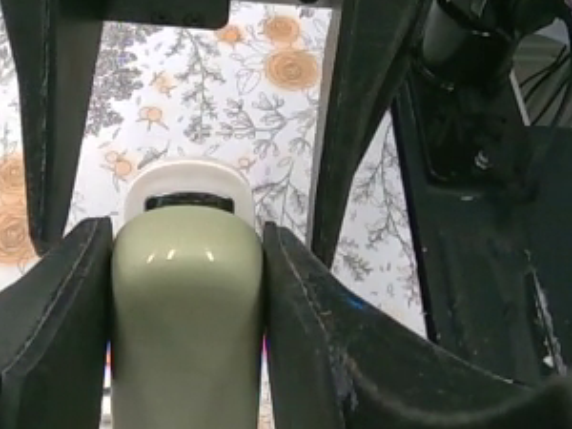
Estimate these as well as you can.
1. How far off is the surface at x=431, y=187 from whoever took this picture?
It's about 480 millimetres away.
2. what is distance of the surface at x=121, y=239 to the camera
132 millimetres or so.
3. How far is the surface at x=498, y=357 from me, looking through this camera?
423 millimetres or so.
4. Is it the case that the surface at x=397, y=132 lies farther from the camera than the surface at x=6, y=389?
yes
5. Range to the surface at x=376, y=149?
The camera is 492 millimetres from the surface at x=376, y=149.
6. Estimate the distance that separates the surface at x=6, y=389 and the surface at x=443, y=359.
About 46 millimetres apart.
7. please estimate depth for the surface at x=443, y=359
The camera is 85 millimetres from the surface at x=443, y=359.
